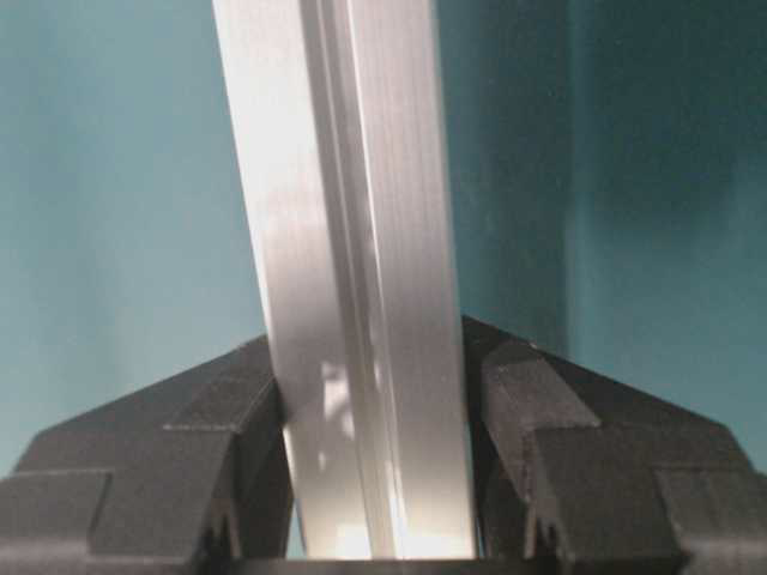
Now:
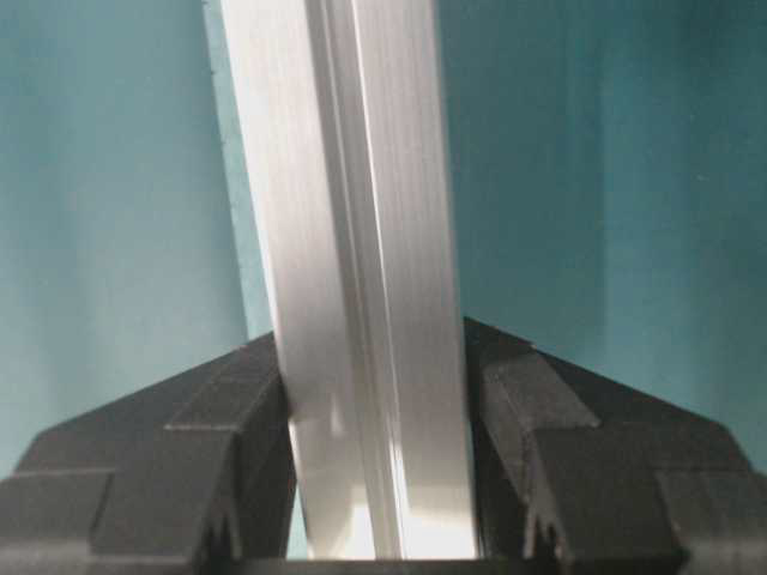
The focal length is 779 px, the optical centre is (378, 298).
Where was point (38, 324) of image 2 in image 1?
[74, 380]
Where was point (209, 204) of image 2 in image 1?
hidden
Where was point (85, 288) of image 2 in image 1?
[126, 336]
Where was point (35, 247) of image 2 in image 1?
[69, 291]
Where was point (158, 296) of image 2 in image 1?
[210, 342]
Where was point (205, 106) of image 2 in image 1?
hidden
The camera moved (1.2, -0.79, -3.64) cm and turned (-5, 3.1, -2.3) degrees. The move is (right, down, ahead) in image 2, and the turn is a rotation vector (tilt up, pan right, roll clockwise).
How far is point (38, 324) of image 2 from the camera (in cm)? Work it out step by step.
Same point in image 1: (74, 380)
Lens distortion: small
With the camera's turn undone = (74, 380) rotated by (5, -3.1, 2.3) degrees = (24, 299)
Parallax in y = 299 − 324 = -25 px
Pixels from centre = 299 − 298 = 1 px
Depth = (focal length × move down − pixels from centre × move ahead) / parallax = (779 × (-0.79) − 1 × (-3.64)) / (-25) = (-615.41 − (-3.64)) / (-25) = -611.77 / (-25) = 24.5 cm
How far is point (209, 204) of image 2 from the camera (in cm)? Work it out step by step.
Same point in image 1: hidden, so can't triangulate
Depth ≈ 23.5 cm
